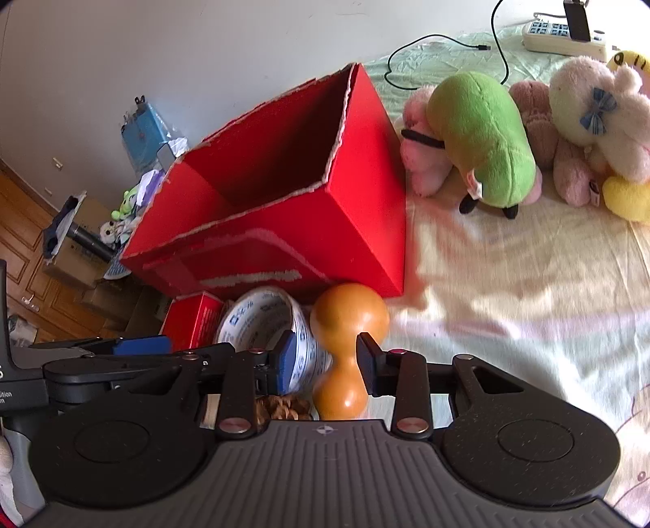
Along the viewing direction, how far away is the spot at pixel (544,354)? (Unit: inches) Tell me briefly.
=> In this image, the depth of the spot at pixel (544,354) is roughly 6.4 inches.
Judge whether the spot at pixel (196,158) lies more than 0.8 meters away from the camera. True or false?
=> False.
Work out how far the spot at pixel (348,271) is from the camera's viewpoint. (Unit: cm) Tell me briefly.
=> From the lens, the spot at pixel (348,271) is about 23.0 centimeters away.
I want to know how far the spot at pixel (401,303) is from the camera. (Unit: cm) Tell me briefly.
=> Relative to the camera, the spot at pixel (401,303) sits at a depth of 24.5 centimeters.
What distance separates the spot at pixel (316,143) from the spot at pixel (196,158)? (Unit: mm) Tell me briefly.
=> The spot at pixel (316,143) and the spot at pixel (196,158) are 186 millimeters apart.
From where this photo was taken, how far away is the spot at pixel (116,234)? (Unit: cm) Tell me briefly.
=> Seen from the camera, the spot at pixel (116,234) lies at a depth of 95.4 centimeters.
